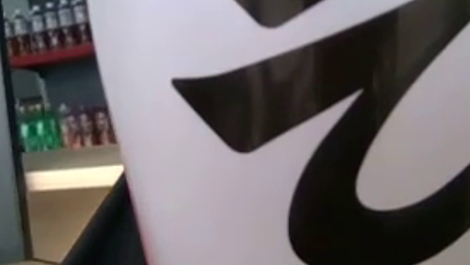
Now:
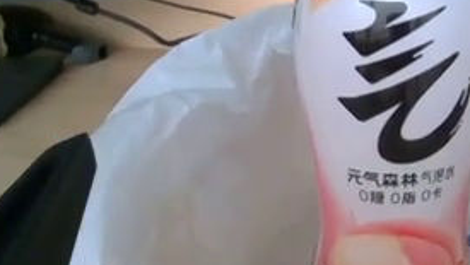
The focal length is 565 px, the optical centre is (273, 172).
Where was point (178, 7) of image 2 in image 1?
hidden
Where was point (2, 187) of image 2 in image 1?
out of view
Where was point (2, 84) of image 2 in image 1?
out of view
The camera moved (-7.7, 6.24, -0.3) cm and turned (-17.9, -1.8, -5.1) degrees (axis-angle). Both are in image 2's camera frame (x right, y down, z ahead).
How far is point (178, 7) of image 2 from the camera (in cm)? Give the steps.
In image 1: hidden, so can't triangulate
Depth ≈ 63.9 cm
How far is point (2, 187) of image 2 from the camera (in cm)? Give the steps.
In image 1: out of view, so can't triangulate
Depth ≈ 42.5 cm
